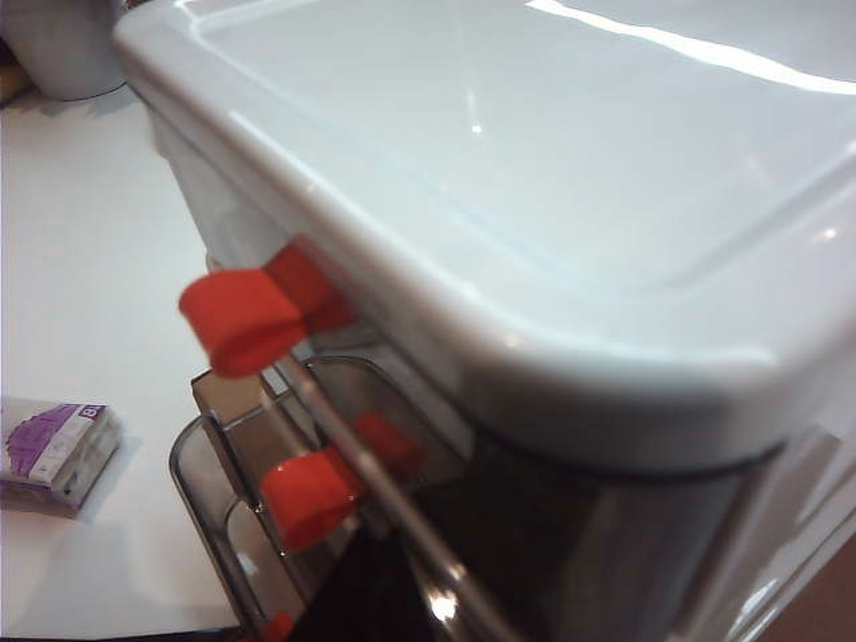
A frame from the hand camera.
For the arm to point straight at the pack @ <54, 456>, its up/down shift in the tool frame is 141mm down.
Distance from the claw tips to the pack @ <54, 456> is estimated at 286mm.
